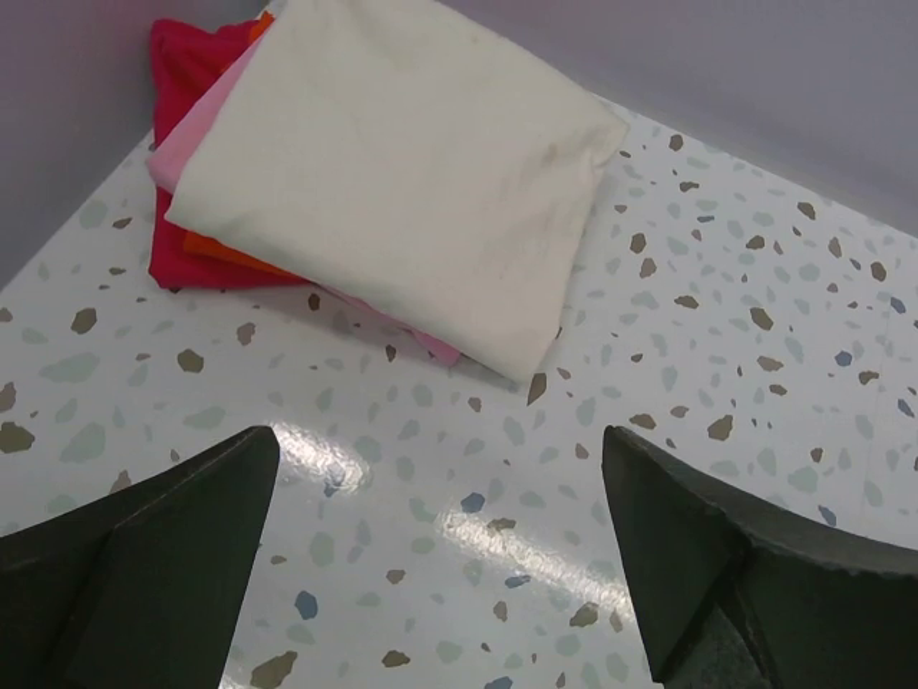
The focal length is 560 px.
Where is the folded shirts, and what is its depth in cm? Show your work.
Position in the image: (403, 158)
Endpoints: (224, 75), (580, 240)
Apparent size = sqrt((580 - 224)^2 + (240 - 75)^2) = 392 px
True size: about 25.4 cm
Distance from the camera = focal length * true size / apparent size = 560 * 25.4 / 392 = 36.3 cm
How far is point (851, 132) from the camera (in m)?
0.476
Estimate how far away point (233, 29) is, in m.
0.438
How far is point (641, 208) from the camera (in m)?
0.463
